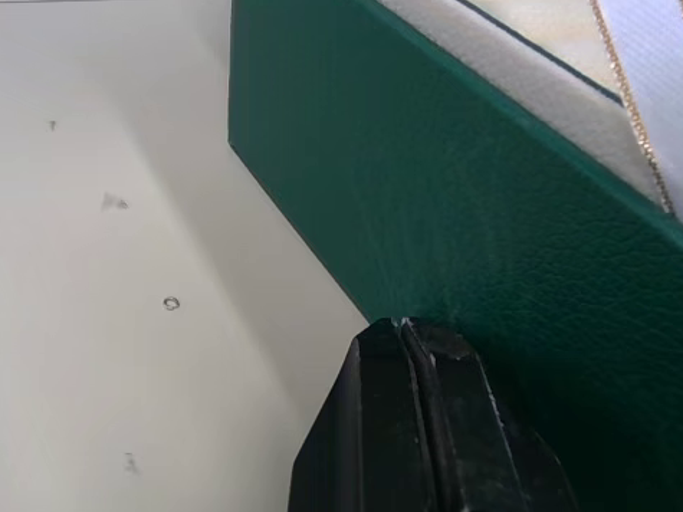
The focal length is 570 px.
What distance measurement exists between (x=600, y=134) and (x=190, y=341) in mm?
81

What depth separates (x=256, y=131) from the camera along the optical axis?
0.462 ft

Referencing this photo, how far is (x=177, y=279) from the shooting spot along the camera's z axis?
0.121m

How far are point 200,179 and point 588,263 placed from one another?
10.6 cm

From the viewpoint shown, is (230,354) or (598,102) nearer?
(598,102)

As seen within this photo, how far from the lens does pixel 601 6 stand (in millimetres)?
63

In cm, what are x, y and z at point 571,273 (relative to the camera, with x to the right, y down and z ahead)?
(2.8, 0.2, 6.8)

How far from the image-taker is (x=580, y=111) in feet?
0.219

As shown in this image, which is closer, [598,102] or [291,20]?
[598,102]

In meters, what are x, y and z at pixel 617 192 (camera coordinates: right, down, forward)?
(0.031, -0.007, 0.062)

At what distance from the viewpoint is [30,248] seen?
12.1 centimetres

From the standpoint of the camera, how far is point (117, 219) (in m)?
0.132

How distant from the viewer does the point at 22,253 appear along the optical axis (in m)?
0.120

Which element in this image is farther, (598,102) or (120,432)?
(120,432)

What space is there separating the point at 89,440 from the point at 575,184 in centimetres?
8.4

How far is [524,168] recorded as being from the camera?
0.235 feet

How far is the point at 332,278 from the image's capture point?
0.419 feet

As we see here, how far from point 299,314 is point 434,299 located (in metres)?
0.036

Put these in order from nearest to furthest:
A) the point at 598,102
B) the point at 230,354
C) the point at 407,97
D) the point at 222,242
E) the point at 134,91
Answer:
the point at 598,102
the point at 407,97
the point at 230,354
the point at 222,242
the point at 134,91

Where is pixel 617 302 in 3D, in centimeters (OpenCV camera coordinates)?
(3.2, 0.5, 6.4)

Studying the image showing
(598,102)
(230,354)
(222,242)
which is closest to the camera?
(598,102)

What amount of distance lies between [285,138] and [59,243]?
54mm

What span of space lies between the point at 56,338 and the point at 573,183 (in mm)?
93
